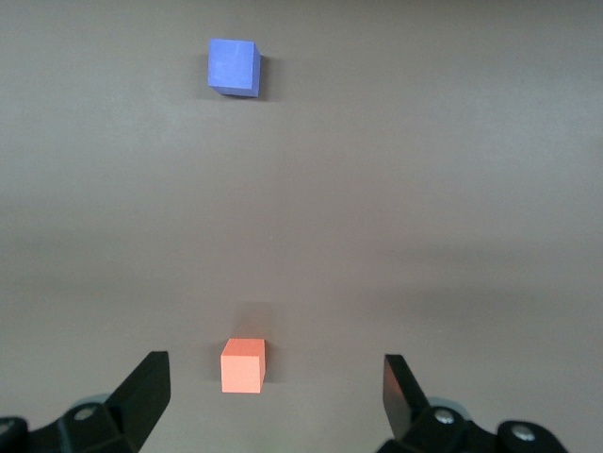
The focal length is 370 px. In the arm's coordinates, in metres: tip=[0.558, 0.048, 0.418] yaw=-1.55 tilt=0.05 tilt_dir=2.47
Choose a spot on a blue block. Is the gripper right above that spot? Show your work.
Blue block: pixel (233, 71)
Where the gripper would land: (302, 225)
Gap right in the picture ≈ -0.088 m
Gap up in the picture ≈ 0.218 m
Picture right, in the arm's axes = (cos(yaw), sin(yaw)) = (cos(-1.55), sin(-1.55)) = (0.021, -1.000)
Picture up, in the arm's axes = (-sin(yaw), cos(yaw)) = (1.000, 0.021)
Move = gap right · picture right + gap up · picture up = -0.088 · (0.021, -1.000) + 0.218 · (1.000, 0.021) = (0.216, 0.093) m
Goal = tip + move = (0.558, 0.048) + (0.216, 0.093) = (0.774, 0.141) m
Distance to move = √(0.216² + 0.093²) = 0.235 m
Lined up (within 0.02 m)? 0.235 ≥ 0.02, so no
